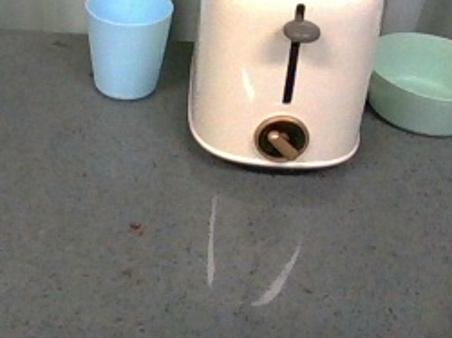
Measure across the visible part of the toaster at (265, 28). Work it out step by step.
True size ≈ 12.4 cm
Endpoints: (199, 21), (374, 40)
Size in the image = √((374 − 199)² + (40 − 21)²) = 176 px
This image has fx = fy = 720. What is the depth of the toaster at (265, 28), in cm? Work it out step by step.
Depth = focal length × true size / size in the image = 720 × 12.4 / 176 = 50.7 cm
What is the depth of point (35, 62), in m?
0.712
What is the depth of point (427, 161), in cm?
59.0
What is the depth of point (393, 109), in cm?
63.0
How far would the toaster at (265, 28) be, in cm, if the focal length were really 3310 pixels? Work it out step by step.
Depth = focal length × true size / size in the image = 3310 × 12.4 / 176 = 233.2 cm
